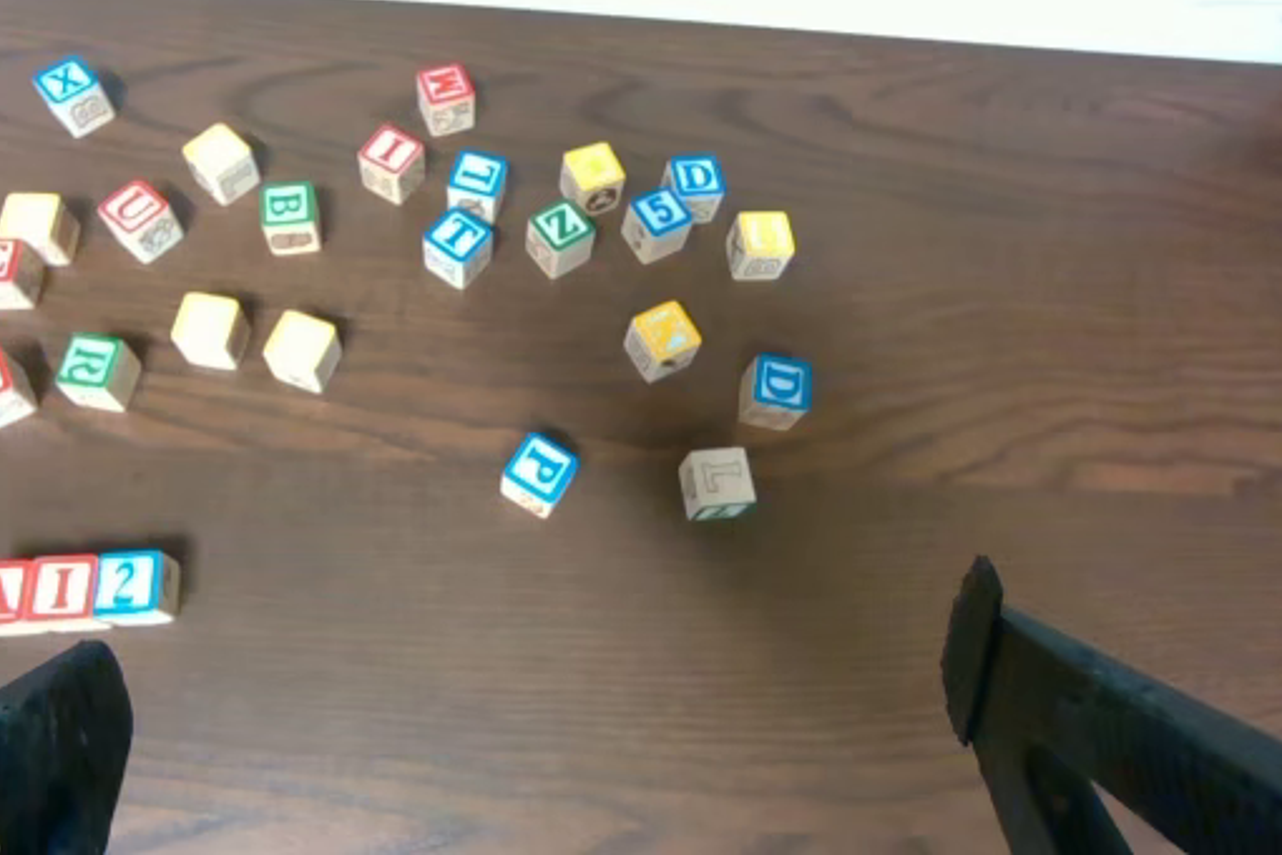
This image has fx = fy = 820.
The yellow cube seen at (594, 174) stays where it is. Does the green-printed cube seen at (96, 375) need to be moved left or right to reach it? right
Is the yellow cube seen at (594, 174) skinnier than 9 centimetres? yes
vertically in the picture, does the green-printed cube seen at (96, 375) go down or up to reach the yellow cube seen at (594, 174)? up
